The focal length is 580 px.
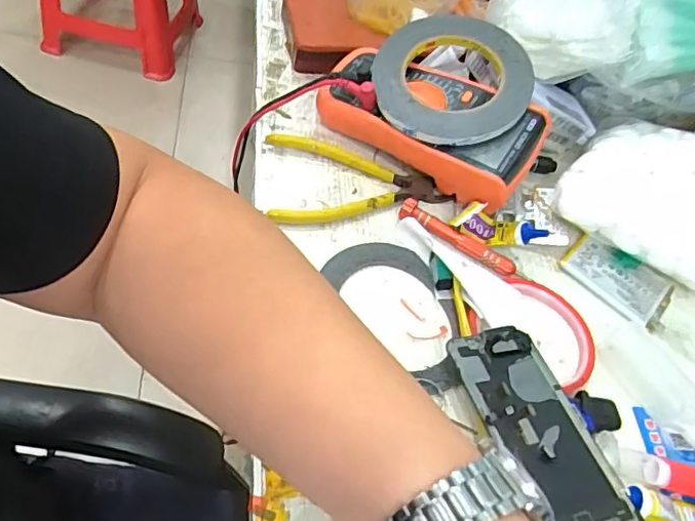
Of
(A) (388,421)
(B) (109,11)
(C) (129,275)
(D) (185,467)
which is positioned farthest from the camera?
(B) (109,11)

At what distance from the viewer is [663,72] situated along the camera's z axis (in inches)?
18.50

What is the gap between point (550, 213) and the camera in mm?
471

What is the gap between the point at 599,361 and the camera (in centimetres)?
40.1

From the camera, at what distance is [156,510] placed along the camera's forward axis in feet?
1.474

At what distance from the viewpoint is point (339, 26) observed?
556 millimetres

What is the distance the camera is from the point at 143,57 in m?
1.709

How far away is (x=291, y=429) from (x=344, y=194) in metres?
0.257

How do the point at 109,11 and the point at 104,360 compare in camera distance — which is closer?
the point at 104,360

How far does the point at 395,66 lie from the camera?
46.1cm

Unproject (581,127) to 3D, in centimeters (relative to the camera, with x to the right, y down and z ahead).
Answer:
(20.4, -11.6, 50.2)

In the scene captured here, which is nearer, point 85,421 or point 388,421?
point 388,421

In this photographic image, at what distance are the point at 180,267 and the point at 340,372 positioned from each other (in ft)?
0.298

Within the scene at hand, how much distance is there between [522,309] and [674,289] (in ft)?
0.477

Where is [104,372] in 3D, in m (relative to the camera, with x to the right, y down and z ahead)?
(-0.184, 0.085, 0.435)

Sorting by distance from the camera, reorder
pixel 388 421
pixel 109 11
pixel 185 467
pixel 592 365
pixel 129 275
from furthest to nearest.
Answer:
pixel 109 11, pixel 185 467, pixel 592 365, pixel 129 275, pixel 388 421

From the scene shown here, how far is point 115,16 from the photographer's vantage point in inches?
75.40

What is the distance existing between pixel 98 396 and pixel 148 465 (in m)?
0.067

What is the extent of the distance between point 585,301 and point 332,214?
0.203 m

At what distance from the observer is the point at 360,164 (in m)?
0.475

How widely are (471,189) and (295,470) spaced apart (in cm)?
27.3

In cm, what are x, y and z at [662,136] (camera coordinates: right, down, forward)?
(25.9, -10.2, 47.5)

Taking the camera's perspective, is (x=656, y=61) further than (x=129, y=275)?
Yes
